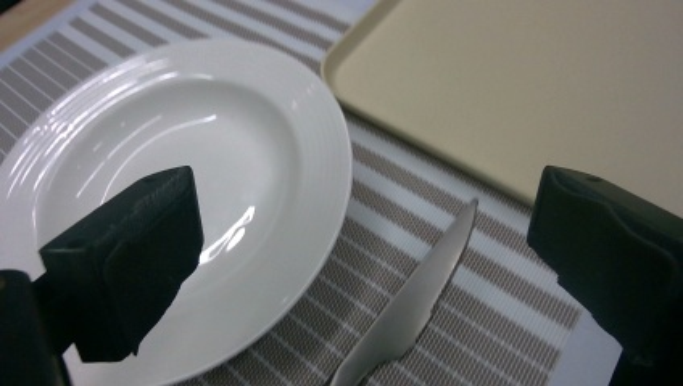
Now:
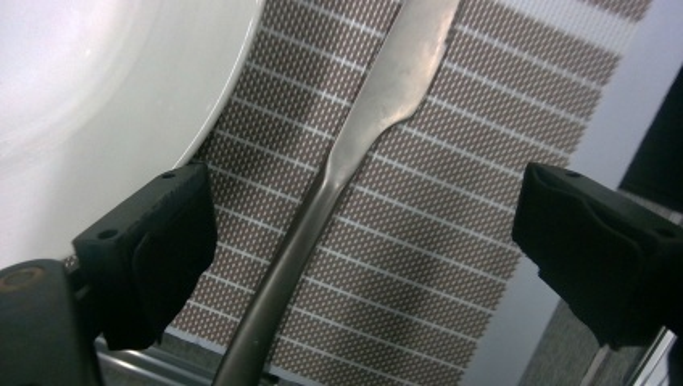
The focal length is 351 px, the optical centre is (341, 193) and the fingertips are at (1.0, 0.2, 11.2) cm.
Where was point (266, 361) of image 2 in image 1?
out of view
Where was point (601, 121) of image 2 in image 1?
out of view
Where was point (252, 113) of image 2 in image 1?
[295, 325]
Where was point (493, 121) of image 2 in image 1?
[470, 382]
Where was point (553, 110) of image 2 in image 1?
[518, 384]
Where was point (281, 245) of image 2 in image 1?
out of view
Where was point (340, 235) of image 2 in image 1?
out of view
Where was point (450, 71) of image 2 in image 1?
[434, 332]
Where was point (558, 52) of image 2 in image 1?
[513, 337]
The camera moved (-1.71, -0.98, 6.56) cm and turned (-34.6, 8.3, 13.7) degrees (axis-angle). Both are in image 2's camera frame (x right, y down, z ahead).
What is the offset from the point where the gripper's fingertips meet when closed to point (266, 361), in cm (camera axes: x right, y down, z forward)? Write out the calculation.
Same point in image 1: out of view, so can't triangulate
Depth by eye: about 14.3 cm
Right of the camera = (x - centre x) * depth / focal length = (266 - 341) * 14.3 / 351 = -3.1 cm
Down from the camera = (y - centre y) * depth / focal length = (361 - 193) * 14.3 / 351 = 6.8 cm
Offset = (right, down, depth) - fingertips = (-3.1, 6.8, 14.3) - (1.0, 0.2, 11.2) = (-4.1, 6.6, 3.1) cm
Between the fingers? no
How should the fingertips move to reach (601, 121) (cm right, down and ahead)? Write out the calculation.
Same point in image 1: out of view, so can't triangulate
Depth by eye: about 12.6 cm
Right of the camera = (x - centre x) * depth / focal length = (601 - 341) * 12.6 / 351 = 9.3 cm
Down from the camera = (y - centre y) * depth / focal length = (121 - 193) * 12.6 / 351 = -2.6 cm
Offset = (right, down, depth) - fingertips = (9.3, -2.6, 12.6) - (1.0, 0.2, 11.2) = (8.3, -2.8, 1.4) cm
Between the fingers? no
